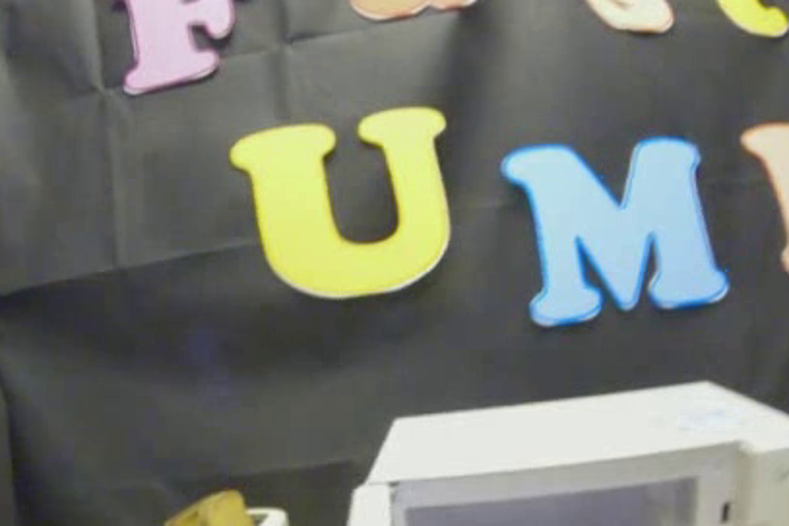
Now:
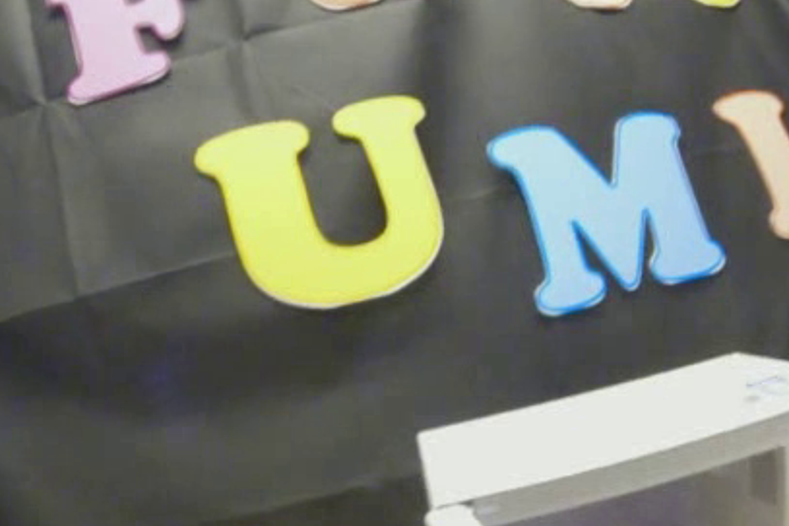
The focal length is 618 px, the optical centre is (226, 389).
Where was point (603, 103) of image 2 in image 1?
[627, 127]
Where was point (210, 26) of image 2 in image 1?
[257, 28]
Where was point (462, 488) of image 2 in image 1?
[396, 470]
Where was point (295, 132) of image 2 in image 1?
[322, 136]
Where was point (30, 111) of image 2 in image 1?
[89, 97]
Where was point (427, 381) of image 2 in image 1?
[422, 373]
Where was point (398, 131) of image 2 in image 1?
[417, 140]
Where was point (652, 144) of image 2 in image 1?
[669, 170]
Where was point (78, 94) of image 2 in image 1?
[133, 84]
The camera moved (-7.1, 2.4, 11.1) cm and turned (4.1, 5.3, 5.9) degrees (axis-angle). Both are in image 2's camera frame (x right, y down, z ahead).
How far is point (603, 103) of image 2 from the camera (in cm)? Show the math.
In image 1: (627, 127)
Lens distortion: too large to triangulate
Estimated depth: about 76.7 cm
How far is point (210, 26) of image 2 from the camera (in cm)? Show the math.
In image 1: (257, 28)
Lens distortion: too large to triangulate
Estimated depth: about 88.2 cm
